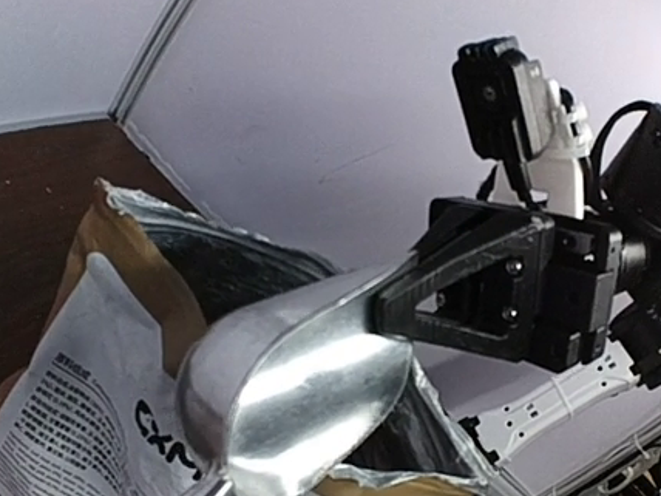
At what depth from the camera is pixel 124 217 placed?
20.7cm

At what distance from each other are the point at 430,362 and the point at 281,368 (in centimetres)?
69.3

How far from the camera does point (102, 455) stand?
0.23 meters

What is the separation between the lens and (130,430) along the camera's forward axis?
20.3 centimetres

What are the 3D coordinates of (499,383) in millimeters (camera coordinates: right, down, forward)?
(259, 207, 749)

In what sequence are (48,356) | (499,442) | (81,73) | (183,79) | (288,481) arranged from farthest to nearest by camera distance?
1. (183,79)
2. (81,73)
3. (499,442)
4. (48,356)
5. (288,481)

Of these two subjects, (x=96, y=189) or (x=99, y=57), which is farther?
(x=99, y=57)

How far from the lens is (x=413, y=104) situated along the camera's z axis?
70.1cm

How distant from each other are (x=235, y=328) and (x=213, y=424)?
2.5cm

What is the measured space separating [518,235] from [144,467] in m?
0.18

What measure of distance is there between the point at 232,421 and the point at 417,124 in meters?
0.65

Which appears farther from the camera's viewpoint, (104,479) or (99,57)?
(99,57)

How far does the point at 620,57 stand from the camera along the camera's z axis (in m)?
0.57

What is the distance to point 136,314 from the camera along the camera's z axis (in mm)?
212

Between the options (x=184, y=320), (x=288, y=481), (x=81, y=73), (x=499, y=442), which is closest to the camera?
(x=288, y=481)

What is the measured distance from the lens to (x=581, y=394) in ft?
1.65

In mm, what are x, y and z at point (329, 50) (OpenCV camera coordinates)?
(-6, -289, 728)

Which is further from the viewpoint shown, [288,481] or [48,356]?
[48,356]

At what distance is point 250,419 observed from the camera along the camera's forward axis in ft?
0.38

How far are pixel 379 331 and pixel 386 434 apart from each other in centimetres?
9.9

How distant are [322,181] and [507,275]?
59.1 cm

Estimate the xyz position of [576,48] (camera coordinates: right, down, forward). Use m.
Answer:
(0.311, -0.270, 0.596)

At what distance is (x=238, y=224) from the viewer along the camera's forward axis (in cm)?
85.6
